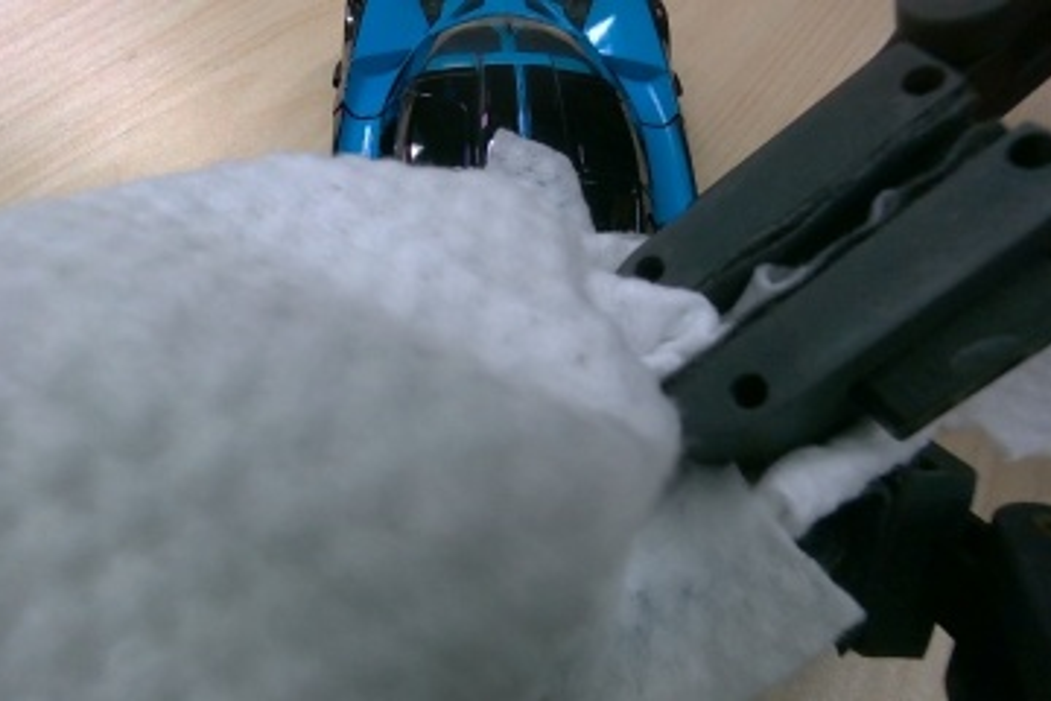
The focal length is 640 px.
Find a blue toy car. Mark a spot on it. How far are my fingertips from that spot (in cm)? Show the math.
Where the fingertips would meet: at (510, 392), depth: about 11.4 cm
Blue toy car: at (462, 68), depth: about 9.9 cm
Forward = object depth - fingertip depth = 9.9 - 11.4 = -1.5 cm
Right of the fingertips: about -0.9 cm
Down from the fingertips: about -5.2 cm
Straight-line distance = sqrt(forward^2 + right^2 + down^2) = sqrt((-1.5)^2 + (-0.9)^2 + (-5.2)^2) = 5.5 cm
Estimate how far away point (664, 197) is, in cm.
9.6
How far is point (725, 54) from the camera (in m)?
0.161
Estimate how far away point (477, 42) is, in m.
0.105
